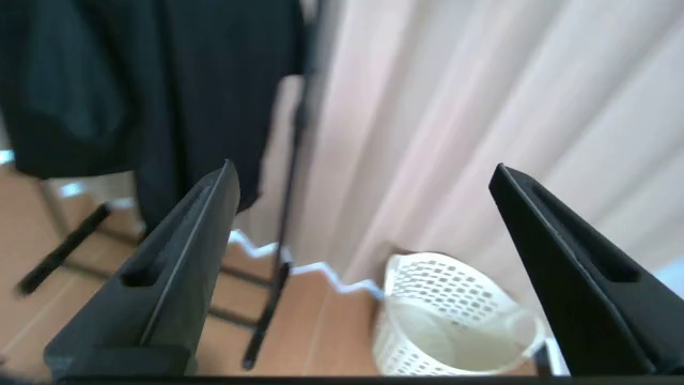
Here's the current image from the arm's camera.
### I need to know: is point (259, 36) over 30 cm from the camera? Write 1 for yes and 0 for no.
1

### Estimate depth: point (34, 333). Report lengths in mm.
949 mm

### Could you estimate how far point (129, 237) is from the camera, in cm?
127.3 cm

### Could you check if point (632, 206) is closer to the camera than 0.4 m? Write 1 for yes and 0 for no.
0

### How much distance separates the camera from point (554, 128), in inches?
29.0 in

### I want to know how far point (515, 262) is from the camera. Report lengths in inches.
41.2 in

